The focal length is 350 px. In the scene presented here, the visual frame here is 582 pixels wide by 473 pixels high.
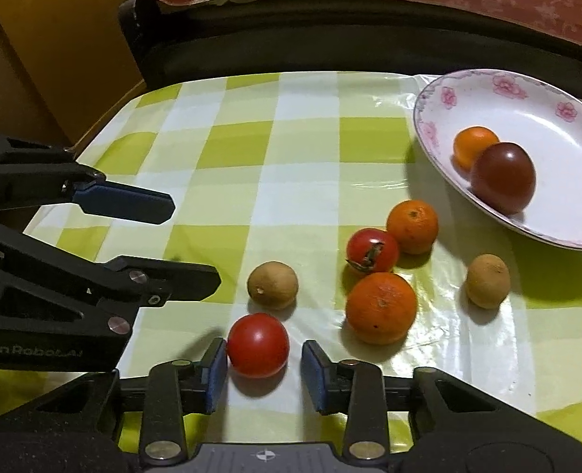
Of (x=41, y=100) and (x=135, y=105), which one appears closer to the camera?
(x=135, y=105)

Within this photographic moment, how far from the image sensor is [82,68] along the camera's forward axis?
23.77 inches

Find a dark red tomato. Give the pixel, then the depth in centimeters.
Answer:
(502, 177), 16.8 centimeters

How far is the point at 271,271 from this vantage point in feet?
0.57

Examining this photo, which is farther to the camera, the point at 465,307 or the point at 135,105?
the point at 135,105

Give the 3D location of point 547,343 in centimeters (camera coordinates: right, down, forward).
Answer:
(13.9, 5.3, 14.3)

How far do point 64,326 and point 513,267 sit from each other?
21.5cm

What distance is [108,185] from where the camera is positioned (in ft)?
0.50

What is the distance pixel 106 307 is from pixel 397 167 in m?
0.20

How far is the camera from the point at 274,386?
0.16 m

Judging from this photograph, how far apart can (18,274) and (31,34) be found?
0.70 m

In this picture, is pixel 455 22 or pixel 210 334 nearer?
pixel 210 334

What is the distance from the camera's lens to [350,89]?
0.950ft

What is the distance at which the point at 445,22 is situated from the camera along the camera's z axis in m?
0.26

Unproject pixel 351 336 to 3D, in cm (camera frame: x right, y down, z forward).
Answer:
(3.1, 5.0, 16.9)

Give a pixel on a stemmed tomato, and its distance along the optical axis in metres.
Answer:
[372,251], 0.166 metres

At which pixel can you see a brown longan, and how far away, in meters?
(272, 285), 0.171 meters

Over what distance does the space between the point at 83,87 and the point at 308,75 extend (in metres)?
0.59

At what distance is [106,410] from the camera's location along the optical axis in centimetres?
6.4

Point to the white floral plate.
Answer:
(570, 120)

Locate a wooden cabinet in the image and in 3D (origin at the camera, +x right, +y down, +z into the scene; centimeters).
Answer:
(30, 41), at (-50.0, -40.4, 46.2)

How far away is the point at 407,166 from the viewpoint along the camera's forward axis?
234 mm
